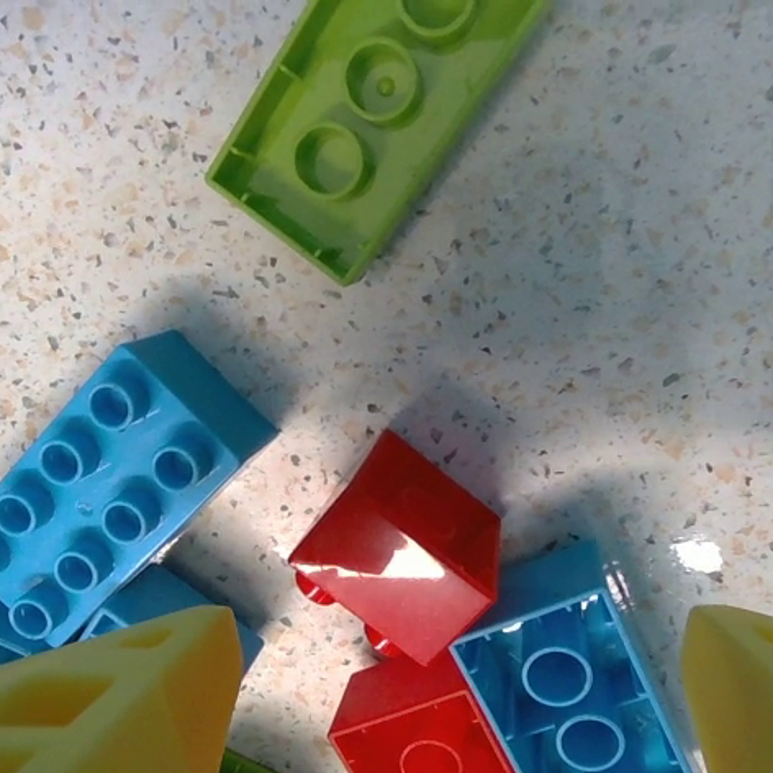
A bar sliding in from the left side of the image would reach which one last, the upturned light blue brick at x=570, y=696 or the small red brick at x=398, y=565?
the upturned light blue brick

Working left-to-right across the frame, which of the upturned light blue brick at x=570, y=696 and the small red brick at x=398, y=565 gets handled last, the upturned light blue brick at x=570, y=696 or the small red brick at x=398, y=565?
the upturned light blue brick

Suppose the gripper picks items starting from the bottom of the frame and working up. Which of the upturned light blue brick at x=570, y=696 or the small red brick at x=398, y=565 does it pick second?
the small red brick

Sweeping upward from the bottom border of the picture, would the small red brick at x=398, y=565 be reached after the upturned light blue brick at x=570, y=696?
yes

